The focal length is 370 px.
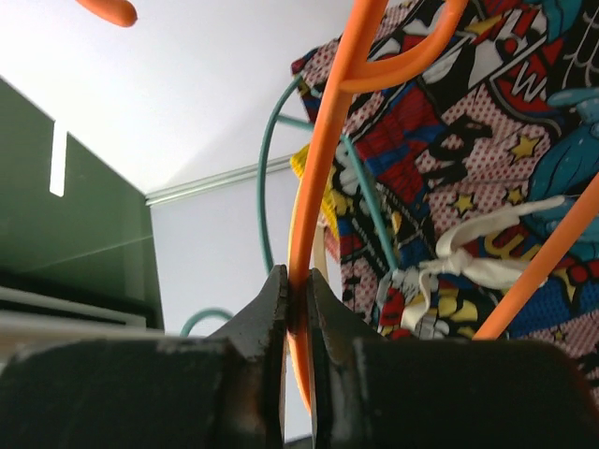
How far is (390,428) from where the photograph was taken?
0.105ft

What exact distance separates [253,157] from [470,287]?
83.5 cm

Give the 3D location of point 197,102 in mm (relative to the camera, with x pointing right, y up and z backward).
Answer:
(-225, 267, -773)

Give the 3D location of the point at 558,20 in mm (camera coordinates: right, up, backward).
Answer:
(201, 165, -286)

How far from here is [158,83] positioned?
70.4 cm

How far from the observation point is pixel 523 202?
0.27 m

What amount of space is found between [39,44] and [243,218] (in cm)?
58.4

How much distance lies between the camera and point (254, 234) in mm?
1016

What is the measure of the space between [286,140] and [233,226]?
0.918ft

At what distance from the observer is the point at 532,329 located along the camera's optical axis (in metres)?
0.25

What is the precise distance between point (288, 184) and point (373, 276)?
77.8 cm

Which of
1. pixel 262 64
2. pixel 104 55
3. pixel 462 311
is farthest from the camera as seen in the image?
pixel 262 64

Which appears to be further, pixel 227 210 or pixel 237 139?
pixel 227 210

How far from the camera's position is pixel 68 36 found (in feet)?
1.89

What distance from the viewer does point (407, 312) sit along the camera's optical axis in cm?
24.8

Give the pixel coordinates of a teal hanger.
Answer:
[262, 187]

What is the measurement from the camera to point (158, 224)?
3.494 feet

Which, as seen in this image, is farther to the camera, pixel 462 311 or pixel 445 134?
pixel 445 134
